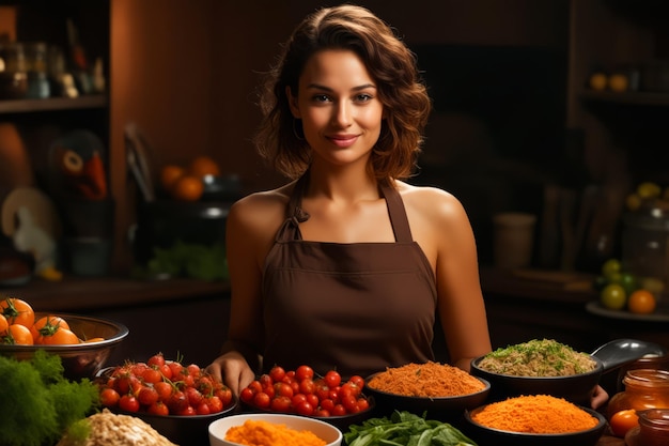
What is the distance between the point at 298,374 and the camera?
7.06 feet

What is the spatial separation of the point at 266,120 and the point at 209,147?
255cm

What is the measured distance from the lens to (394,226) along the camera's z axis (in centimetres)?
270

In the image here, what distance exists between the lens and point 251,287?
2.81m

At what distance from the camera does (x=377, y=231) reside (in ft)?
8.86

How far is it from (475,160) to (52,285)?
1.85 meters

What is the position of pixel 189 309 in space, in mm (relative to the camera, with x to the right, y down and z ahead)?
(-610, 365, 4836)

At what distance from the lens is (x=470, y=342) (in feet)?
9.15

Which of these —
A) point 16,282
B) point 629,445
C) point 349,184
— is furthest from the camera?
point 16,282

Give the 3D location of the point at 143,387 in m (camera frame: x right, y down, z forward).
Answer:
(-0.34, 0.29, 2.05)

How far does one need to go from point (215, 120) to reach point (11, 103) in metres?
1.14

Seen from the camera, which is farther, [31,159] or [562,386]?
[31,159]

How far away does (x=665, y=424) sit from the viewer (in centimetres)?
198

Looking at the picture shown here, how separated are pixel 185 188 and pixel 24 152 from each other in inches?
26.9

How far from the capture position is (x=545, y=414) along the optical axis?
2.01 meters

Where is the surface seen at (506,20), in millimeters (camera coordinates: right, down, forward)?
(716, -844, 4793)

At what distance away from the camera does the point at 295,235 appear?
2709mm

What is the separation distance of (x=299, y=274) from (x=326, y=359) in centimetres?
21

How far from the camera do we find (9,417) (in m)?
1.84

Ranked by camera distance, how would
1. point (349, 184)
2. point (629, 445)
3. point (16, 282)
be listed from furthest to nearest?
point (16, 282)
point (349, 184)
point (629, 445)

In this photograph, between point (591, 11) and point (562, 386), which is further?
point (591, 11)

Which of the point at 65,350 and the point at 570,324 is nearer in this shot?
the point at 65,350

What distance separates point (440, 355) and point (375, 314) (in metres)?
2.29
